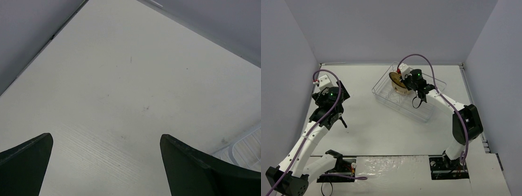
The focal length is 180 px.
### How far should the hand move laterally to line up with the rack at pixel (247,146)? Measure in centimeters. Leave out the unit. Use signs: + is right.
+31.5

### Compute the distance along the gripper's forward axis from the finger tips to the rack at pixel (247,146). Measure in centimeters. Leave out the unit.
13.3

